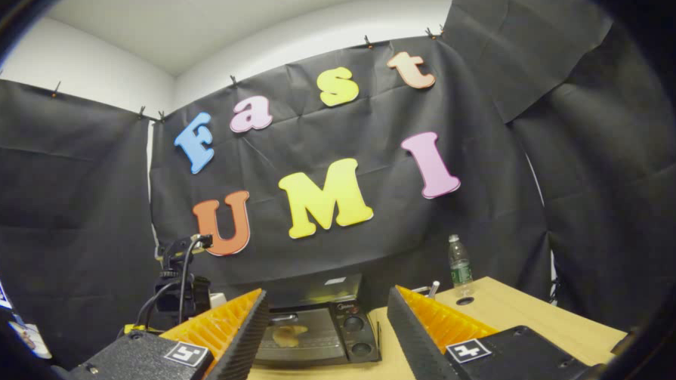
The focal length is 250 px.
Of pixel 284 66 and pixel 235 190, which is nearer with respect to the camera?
pixel 235 190

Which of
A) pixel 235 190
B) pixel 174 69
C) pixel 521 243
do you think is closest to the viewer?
pixel 521 243

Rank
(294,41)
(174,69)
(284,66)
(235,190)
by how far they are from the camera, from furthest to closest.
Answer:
(174,69), (294,41), (284,66), (235,190)

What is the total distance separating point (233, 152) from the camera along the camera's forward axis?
110.6cm

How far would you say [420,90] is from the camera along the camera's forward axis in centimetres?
101.9

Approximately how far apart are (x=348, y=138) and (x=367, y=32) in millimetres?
1021

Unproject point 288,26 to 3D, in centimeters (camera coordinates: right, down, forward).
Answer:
(-43.2, -176.0, 175.0)

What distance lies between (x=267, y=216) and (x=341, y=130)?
0.538 m

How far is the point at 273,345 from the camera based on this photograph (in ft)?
1.446

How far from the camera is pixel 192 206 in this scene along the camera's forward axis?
1.065 meters

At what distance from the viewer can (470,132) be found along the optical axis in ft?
2.994

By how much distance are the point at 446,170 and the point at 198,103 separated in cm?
144.0

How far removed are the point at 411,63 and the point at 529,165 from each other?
0.813 metres

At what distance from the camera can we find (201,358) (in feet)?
0.189

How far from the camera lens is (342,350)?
1.276ft

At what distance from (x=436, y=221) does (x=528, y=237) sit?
0.440 m

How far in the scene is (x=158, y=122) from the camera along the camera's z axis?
47.94 inches

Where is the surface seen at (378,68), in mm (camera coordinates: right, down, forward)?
(217, -720, 1104)

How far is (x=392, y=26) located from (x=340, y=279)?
1717 millimetres

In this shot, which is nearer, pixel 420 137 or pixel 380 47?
pixel 420 137

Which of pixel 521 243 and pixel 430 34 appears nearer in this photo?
pixel 521 243

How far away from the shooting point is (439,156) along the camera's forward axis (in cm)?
91.9

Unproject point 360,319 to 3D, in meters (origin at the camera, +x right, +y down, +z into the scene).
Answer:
(0.046, 0.275, 0.391)
